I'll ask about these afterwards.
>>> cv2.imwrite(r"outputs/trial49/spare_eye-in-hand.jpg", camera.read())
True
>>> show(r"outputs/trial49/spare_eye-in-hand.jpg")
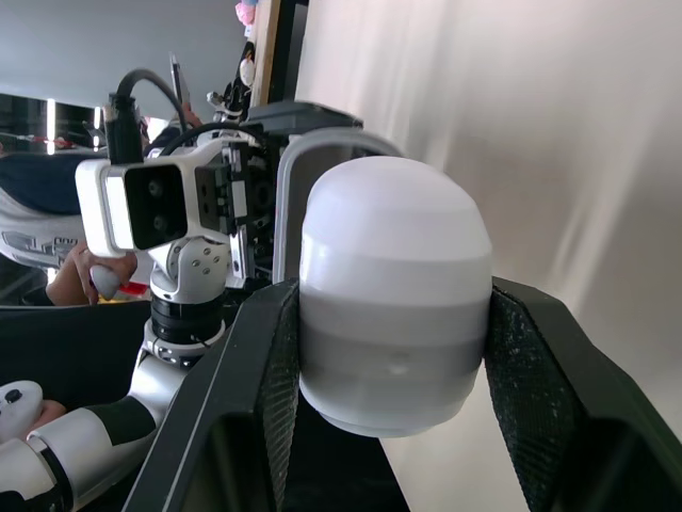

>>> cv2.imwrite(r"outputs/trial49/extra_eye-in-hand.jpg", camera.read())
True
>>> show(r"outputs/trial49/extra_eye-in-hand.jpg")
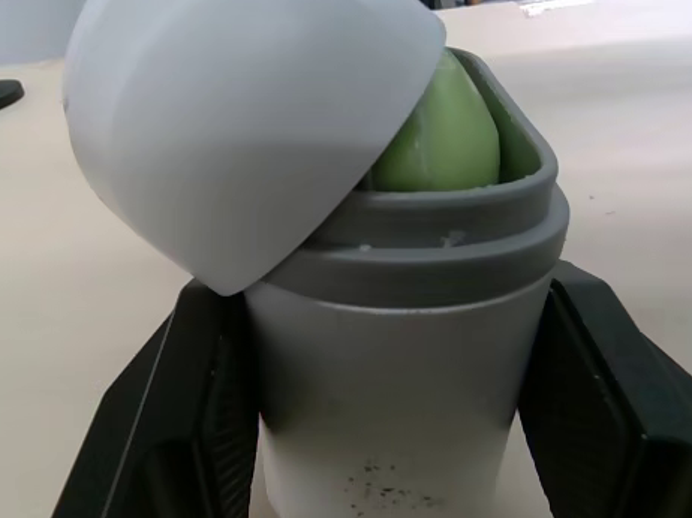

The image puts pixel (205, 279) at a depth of 7.1 centimetres.
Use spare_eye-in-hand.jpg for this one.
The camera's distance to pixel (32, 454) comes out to 29.6 centimetres.
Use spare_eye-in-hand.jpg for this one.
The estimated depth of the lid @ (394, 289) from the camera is 7.7 centimetres.
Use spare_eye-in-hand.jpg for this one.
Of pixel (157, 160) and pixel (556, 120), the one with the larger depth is pixel (157, 160).
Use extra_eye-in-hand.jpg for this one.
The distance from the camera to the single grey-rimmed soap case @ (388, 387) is 7.2 centimetres.
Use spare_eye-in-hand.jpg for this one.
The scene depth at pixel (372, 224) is 8.1 centimetres.
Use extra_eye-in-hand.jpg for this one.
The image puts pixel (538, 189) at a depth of 6.6 centimetres.
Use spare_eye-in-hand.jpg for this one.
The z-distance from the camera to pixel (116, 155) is 20.4 centimetres.
